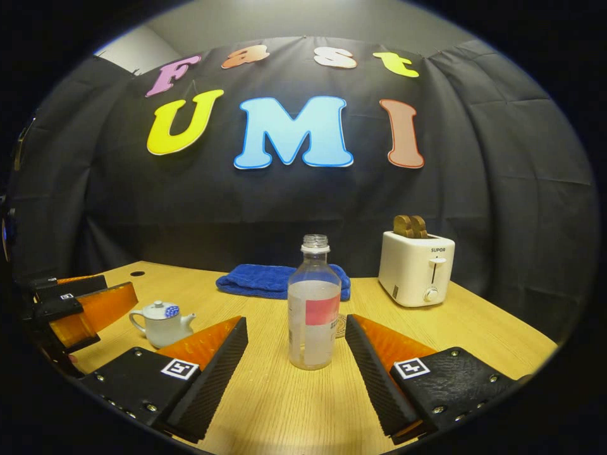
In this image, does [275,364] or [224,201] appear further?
[224,201]

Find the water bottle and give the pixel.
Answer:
[313,303]

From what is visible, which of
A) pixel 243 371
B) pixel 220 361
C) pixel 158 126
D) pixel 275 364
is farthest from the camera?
pixel 158 126

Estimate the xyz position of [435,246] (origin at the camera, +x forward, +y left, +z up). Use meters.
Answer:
(0.324, -0.254, -0.038)

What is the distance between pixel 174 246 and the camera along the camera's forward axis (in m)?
0.59

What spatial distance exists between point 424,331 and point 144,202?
3.006 feet

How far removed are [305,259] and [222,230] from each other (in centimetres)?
45.2

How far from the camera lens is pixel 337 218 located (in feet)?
1.88

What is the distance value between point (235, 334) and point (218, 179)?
0.56m

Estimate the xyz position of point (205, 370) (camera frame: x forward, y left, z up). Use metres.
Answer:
(0.062, 0.045, -0.076)

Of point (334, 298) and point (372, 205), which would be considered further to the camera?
point (372, 205)

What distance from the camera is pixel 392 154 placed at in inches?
22.17

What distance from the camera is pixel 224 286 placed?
446 millimetres

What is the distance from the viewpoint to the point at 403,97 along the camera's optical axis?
1.806ft

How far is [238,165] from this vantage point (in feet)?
1.81

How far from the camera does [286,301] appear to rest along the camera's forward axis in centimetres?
42.1

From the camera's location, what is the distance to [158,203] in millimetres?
571

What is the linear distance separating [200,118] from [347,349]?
0.82 m
